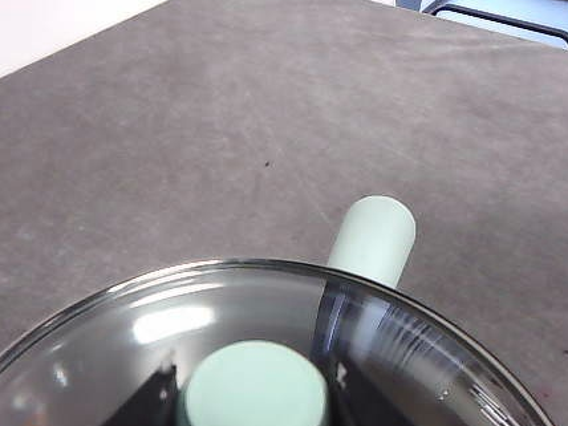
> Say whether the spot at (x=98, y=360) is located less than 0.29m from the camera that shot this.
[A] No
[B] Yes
B
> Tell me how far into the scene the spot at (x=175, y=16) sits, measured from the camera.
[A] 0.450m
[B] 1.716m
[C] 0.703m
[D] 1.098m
C
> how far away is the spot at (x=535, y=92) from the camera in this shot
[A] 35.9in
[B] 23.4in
B
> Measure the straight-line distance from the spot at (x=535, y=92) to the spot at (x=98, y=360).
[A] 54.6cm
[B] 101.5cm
A
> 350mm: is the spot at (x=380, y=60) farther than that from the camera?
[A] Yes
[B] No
A
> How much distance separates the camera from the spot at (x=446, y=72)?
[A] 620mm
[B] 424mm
A
